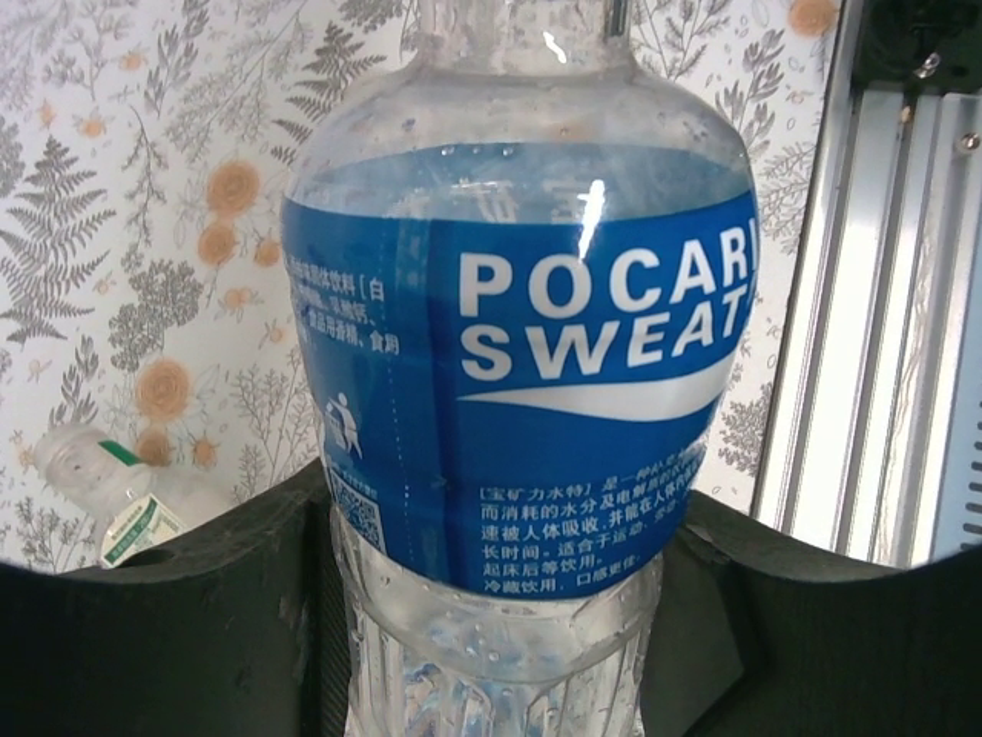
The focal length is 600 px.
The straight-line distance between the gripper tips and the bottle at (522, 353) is 9.0 centimetres.
